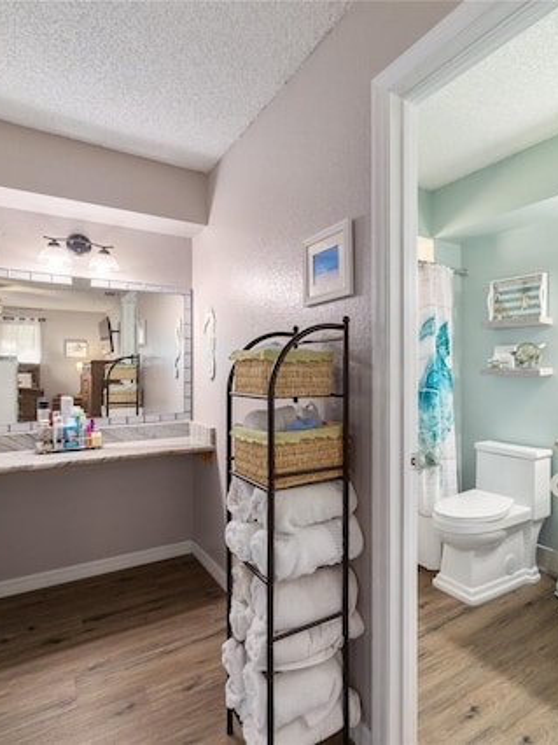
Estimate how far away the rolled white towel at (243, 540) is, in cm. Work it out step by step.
Opposite edges: (242, 522), (242, 561)
Actual size ≈ 12.7 cm
Apparent size = 561 - 522 = 39 px
Focal length ≈ 440 px
Distance from the camera = focal length · actual size / apparent size = 440 · 12.7 / 39 = 143.3 cm
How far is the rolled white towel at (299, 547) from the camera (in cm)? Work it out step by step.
Opposite edges: (249, 560), (364, 542)
Actual size ≈ 35.5 cm
Apparent size = √((364 - 249)² + (560 - 542)²) = 116 px
Distance from the camera = focal length · actual size / apparent size = 440 · 35.5 / 116 = 134.7 cm
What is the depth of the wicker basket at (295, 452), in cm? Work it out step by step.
Opposite edges: (232, 456), (344, 453)
Actual size ≈ 35.5 cm
Apparent size = √((344 - 232)² + (456 - 453)²) = 112 px
Distance from the camera = focal length · actual size / apparent size = 440 · 35.5 / 112 = 139.5 cm
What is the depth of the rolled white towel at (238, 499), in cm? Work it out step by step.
Opposite edges: (241, 479), (239, 520)
Actual size ≈ 14.3 cm
Apparent size = √((241 - 239)² + (520 - 479)²) = 41 px
Distance from the camera = focal length · actual size / apparent size = 440 · 14.3 / 41 = 153.5 cm
